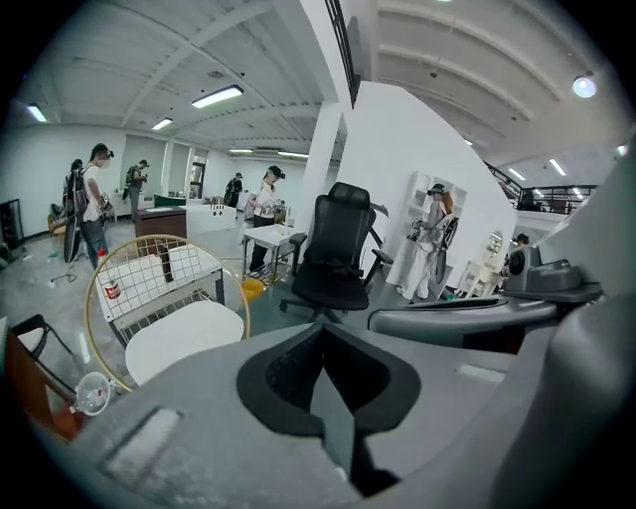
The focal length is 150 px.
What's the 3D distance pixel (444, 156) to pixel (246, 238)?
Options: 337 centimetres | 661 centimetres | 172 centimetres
337 centimetres
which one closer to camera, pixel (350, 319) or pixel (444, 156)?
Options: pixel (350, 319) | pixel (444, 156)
pixel (350, 319)
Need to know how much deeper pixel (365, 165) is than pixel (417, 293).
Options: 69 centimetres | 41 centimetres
41 centimetres
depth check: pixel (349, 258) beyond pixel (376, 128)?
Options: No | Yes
No
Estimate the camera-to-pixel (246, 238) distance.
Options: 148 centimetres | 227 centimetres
148 centimetres
